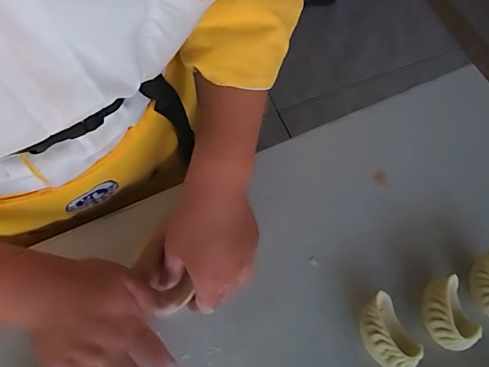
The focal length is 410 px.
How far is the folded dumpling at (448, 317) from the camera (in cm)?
40.1
